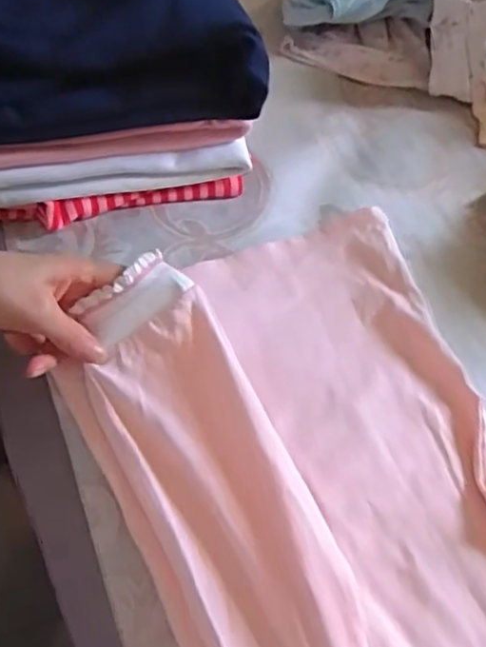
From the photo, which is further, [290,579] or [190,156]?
[190,156]

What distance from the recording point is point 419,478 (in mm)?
431

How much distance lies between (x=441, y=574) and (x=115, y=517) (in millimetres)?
202

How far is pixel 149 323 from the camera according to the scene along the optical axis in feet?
1.393

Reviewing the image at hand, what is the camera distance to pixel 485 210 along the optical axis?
569 mm

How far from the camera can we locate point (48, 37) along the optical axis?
0.426 metres

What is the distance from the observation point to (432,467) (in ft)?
1.430

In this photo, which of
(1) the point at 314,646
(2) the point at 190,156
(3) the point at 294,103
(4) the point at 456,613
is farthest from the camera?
(3) the point at 294,103

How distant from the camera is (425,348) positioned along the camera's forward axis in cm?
47.9

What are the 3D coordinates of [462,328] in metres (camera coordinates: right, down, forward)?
(0.168, 0.001, 0.516)

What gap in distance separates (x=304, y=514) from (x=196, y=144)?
0.288 metres

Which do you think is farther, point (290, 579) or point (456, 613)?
point (456, 613)

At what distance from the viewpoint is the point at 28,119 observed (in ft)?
1.429

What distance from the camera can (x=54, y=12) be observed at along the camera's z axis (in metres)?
0.435

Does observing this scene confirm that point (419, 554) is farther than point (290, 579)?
Yes

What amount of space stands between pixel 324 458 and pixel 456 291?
19.3cm

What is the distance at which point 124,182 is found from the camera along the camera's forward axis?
1.623 ft

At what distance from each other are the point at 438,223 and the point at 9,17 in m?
0.385

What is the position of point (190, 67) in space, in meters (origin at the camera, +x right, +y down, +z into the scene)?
(-0.039, -0.187, 0.442)

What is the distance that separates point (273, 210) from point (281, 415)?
18.7cm

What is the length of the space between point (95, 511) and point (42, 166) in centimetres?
25.7

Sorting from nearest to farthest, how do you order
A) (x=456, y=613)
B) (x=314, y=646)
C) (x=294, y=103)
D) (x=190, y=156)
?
(x=314, y=646) → (x=456, y=613) → (x=190, y=156) → (x=294, y=103)

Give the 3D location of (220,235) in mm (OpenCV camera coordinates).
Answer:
(-21, -74, 514)
